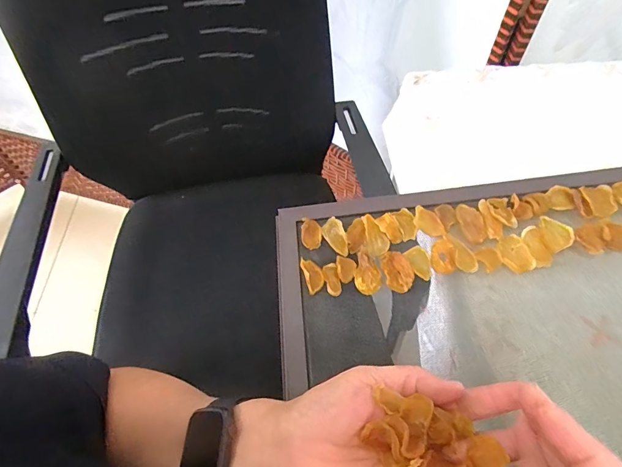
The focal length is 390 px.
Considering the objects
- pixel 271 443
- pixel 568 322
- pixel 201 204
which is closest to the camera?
pixel 271 443

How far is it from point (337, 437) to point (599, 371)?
0.23 m

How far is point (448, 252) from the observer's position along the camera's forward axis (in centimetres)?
34.2

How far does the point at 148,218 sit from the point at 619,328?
29.08 inches

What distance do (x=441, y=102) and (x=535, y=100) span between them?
0.12 metres

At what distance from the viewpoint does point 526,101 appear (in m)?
0.50

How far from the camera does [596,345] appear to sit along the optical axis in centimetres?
31.5

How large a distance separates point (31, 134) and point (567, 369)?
131.4 cm

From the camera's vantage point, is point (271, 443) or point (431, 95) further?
point (431, 95)

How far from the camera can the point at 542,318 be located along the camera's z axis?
1.080ft

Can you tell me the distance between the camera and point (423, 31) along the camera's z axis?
67.4 centimetres

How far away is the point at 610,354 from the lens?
12.24 inches

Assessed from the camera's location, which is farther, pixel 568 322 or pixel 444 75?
pixel 444 75

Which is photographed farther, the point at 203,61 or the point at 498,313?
the point at 203,61

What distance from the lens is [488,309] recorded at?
333 millimetres

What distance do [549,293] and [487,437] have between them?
0.17m

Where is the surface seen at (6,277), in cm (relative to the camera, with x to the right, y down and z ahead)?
(-42.5, 6.1, 53.8)

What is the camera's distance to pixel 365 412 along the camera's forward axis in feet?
0.74

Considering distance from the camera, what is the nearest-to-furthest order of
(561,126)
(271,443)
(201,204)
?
1. (271,443)
2. (561,126)
3. (201,204)

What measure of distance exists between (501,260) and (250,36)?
21.10 inches

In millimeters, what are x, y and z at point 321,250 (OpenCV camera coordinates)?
(10, 16, 363)

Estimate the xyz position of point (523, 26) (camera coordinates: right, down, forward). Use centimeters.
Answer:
(31.0, -30.1, 56.2)

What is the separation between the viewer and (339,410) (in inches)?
8.80
